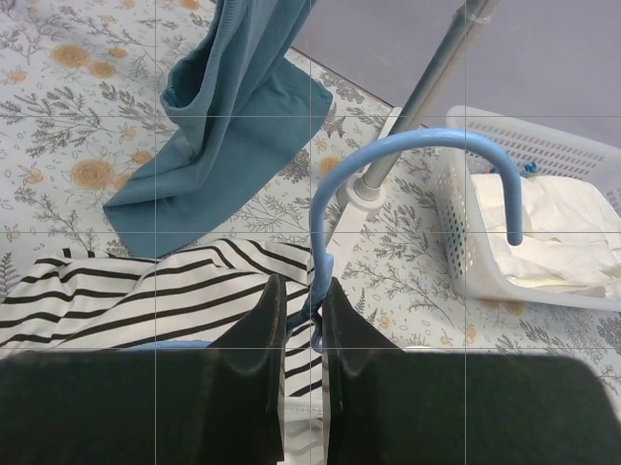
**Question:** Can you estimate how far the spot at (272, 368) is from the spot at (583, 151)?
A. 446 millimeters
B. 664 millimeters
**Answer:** B. 664 millimeters

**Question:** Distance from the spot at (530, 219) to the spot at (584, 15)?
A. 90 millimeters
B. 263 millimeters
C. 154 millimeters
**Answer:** B. 263 millimeters

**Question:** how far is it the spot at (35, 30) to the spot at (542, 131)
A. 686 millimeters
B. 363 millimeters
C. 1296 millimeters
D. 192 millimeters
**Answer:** A. 686 millimeters

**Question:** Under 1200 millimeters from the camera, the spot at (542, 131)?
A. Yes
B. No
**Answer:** A. Yes

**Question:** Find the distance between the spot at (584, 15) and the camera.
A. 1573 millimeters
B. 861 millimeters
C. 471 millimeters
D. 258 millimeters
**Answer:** C. 471 millimeters

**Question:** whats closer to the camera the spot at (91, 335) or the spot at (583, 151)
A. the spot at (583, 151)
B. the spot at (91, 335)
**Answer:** B. the spot at (91, 335)

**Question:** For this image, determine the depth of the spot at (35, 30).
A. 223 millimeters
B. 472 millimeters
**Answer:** B. 472 millimeters

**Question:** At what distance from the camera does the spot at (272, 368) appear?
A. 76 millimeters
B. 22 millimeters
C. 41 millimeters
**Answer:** A. 76 millimeters

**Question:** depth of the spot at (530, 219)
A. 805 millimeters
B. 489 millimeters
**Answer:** B. 489 millimeters

